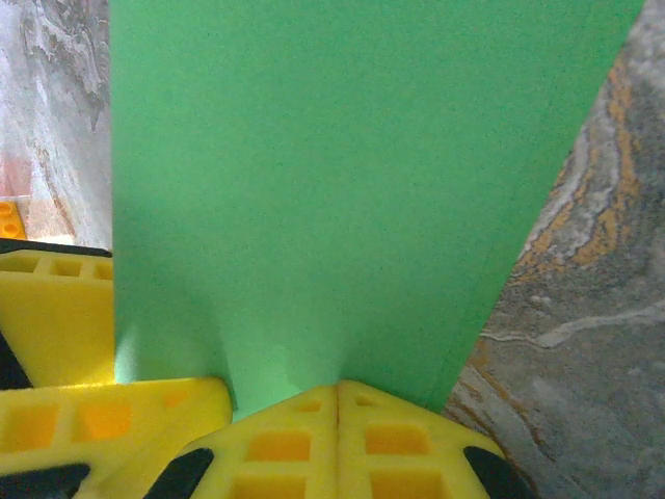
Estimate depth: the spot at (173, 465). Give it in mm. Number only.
60
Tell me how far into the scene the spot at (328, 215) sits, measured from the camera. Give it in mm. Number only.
79
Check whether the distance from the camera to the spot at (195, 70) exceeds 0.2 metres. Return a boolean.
false
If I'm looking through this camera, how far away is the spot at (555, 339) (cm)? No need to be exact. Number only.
6
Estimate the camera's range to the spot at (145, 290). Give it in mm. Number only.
100
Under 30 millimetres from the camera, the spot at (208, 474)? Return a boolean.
false
